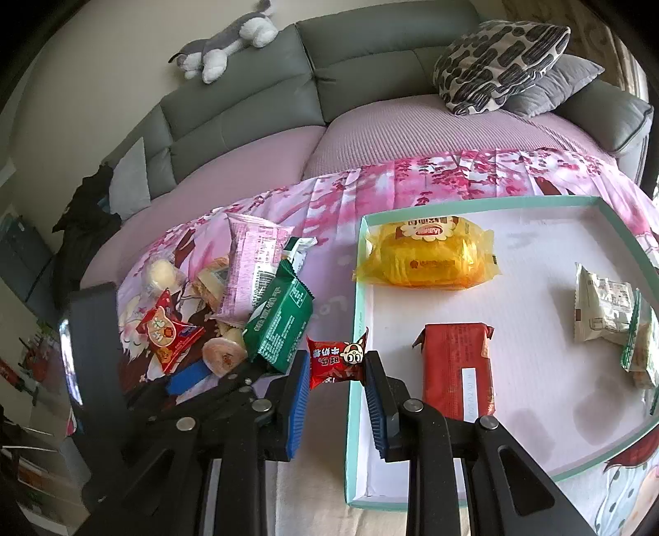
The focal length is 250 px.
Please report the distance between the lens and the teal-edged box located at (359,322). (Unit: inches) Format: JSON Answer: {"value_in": 6.7}
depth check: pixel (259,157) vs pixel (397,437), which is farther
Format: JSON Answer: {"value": "pixel (259,157)"}
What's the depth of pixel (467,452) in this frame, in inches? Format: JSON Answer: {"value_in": 2.4}
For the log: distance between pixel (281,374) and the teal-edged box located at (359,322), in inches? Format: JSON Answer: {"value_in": 3.1}
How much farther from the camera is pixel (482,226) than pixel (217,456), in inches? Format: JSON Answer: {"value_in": 5.7}
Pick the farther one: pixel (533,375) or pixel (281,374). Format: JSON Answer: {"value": "pixel (281,374)"}
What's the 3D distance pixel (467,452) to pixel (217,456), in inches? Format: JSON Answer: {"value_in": 3.2}
